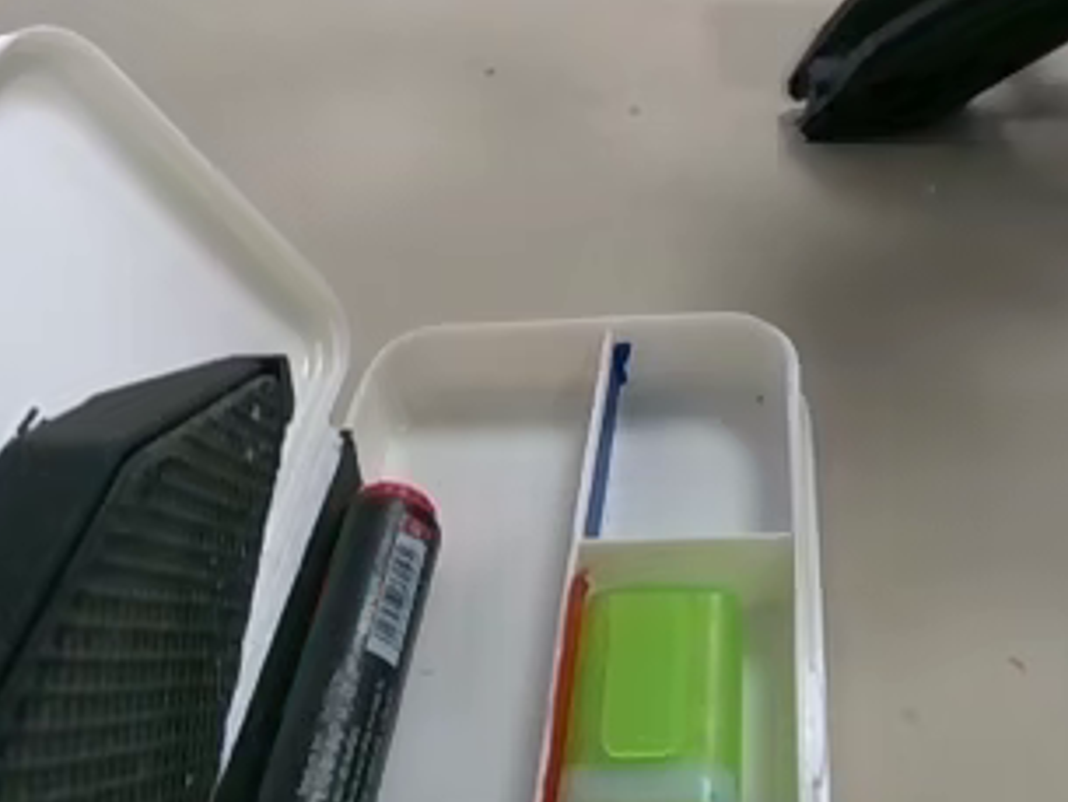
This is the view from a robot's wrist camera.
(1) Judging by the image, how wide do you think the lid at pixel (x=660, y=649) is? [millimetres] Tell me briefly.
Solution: The width across the lid at pixel (x=660, y=649) works out to 26 mm.
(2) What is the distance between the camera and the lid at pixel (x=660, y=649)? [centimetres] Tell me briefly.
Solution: Relative to the camera, the lid at pixel (x=660, y=649) sits at a depth of 22.7 cm.
